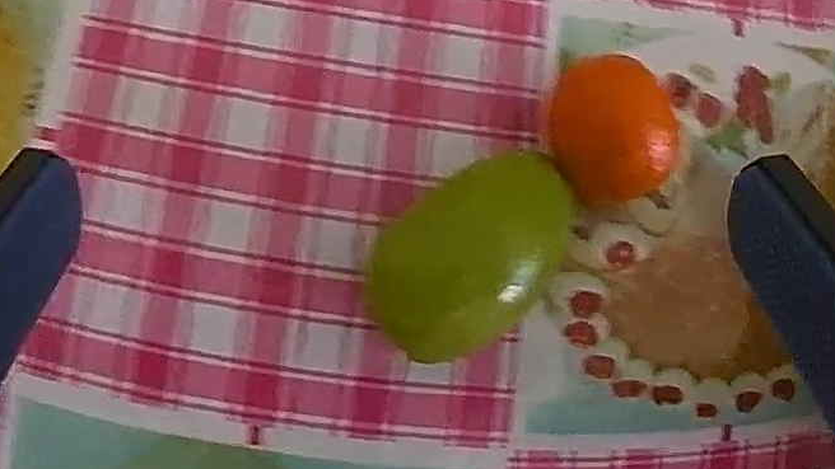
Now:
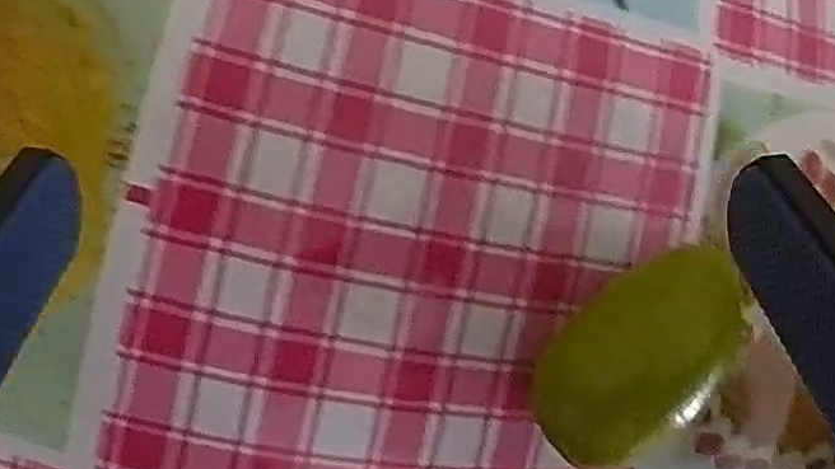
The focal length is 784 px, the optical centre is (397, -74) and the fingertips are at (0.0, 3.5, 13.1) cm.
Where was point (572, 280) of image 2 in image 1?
[417, 197]
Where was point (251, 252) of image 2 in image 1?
[131, 175]
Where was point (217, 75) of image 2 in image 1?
[103, 41]
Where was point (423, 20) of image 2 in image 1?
out of view
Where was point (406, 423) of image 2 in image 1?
[270, 326]
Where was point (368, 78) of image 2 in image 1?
[219, 33]
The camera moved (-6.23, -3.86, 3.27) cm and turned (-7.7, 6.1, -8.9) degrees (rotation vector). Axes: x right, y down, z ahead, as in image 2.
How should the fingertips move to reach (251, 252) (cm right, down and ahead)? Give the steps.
Match in image 1: (131, 175)
Lens distortion: too large to triangulate
Depth by eye ≈ 14.2 cm
Right of the camera ≈ -2.9 cm
Down from the camera ≈ 6.4 cm
Offset = (right, down, depth) - fingertips = (-2.9, 6.4, 14.2) - (0.0, 3.5, 13.1) = (-2.9, 2.9, 1.1) cm
Between the fingers? no
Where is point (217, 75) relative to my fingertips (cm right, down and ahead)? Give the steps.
Match in image 1: (103, 41)
Lens distortion: too large to triangulate
Depth by eye ≈ 15.0 cm
Right of the camera ≈ -3.6 cm
Down from the camera ≈ 3.0 cm
Offset = (right, down, depth) - fingertips = (-3.6, 3.0, 15.0) - (0.0, 3.5, 13.1) = (-3.6, -0.5, 1.9) cm
Between the fingers? no
